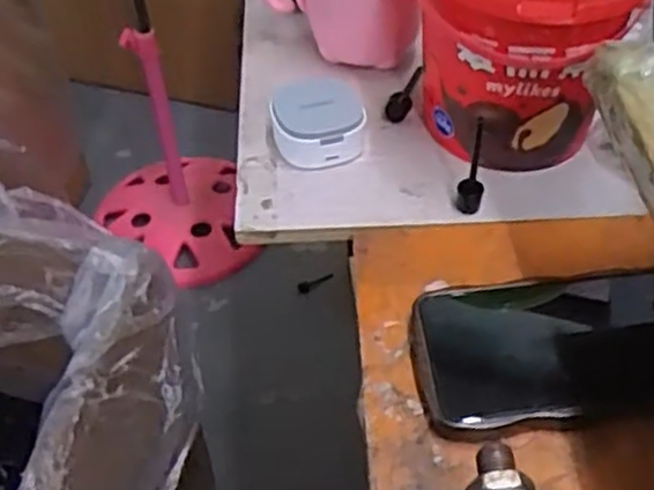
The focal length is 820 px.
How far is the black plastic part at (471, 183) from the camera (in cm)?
45.0
